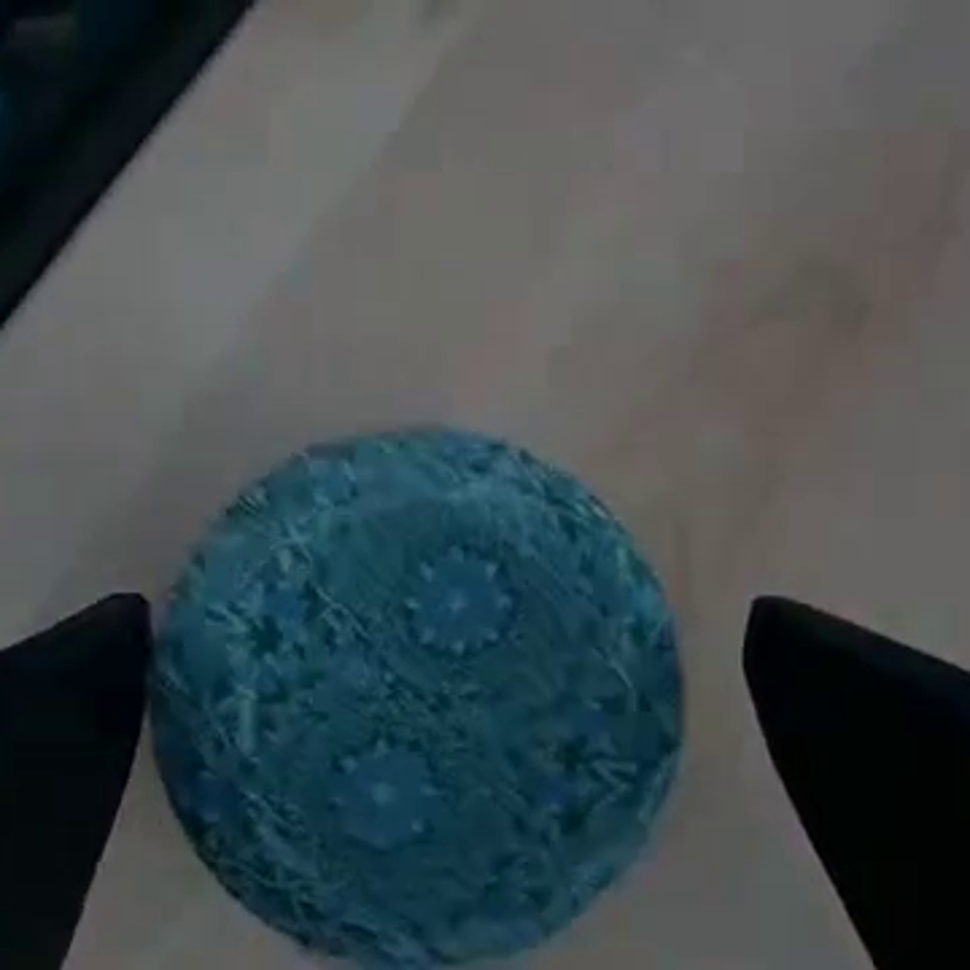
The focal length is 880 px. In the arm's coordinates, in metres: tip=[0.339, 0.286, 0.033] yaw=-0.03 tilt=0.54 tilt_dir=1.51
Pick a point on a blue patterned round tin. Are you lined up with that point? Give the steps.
Blue patterned round tin: pixel (410, 685)
Going straight down, the gripper lands at: (446, 639)
Gap right in the picture ≈ -0.005 m
Gap up in the picture ≈ -0.005 m
Picture right, in the arm's axes = (cos(yaw), sin(yaw)) = (cos(-0.03), sin(-0.03)) = (1.000, -0.030)
Picture up, in the arm's axes = (-sin(yaw), cos(yaw)) = (0.030, 1.000)
Move = gap right · picture right + gap up · picture up = -0.005 · (1.000, -0.030) + (-0.005) · (0.030, 1.000) = (-0.005, -0.005) m
Target = tip + move = (0.339, 0.286) + (-0.005, -0.005) = (0.334, 0.281) m
Distance to move = √((-0.005)² + (-0.005)²) = 0.007 m
Lined up (within 0.02 m)? 0.007 < 0.02, so yes
